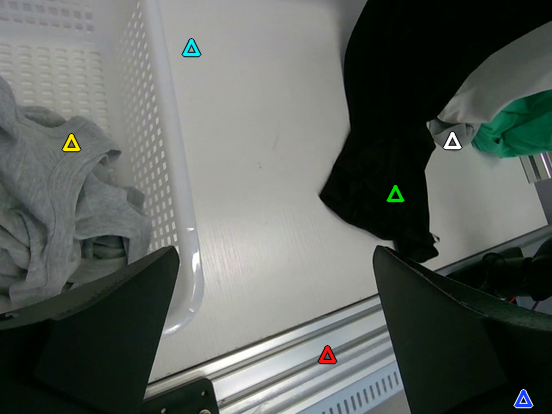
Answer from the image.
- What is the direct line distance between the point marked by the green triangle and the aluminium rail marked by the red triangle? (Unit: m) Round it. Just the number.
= 0.25
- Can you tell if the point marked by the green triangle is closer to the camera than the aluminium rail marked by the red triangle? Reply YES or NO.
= NO
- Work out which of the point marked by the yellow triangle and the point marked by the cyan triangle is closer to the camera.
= point marked by the yellow triangle
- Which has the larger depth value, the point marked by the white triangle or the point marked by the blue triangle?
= point marked by the white triangle
